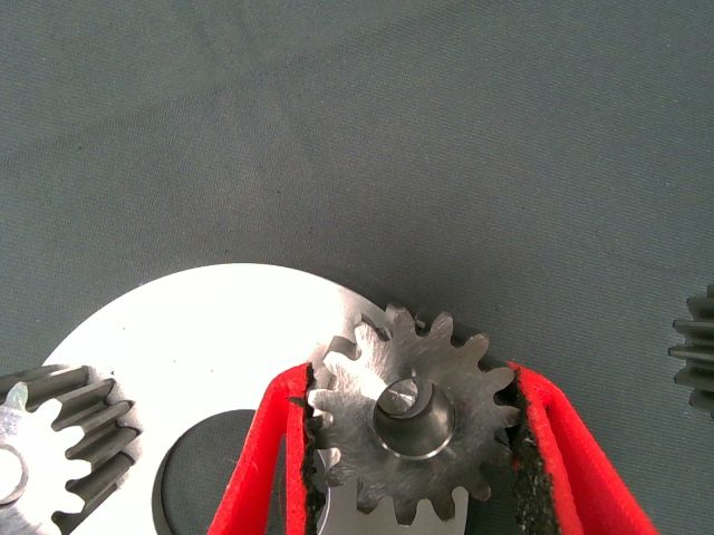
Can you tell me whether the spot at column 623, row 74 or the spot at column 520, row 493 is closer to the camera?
The spot at column 520, row 493.
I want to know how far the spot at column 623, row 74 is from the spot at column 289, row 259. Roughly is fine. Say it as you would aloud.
One hundred forty millimetres.
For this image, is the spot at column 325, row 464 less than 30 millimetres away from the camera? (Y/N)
N.
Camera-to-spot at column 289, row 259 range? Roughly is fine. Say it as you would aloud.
One hundred forty-three millimetres.
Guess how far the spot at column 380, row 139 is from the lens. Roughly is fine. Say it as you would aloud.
One hundred forty-nine millimetres.
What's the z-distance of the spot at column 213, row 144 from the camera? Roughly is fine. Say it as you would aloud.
One hundred forty-three millimetres.
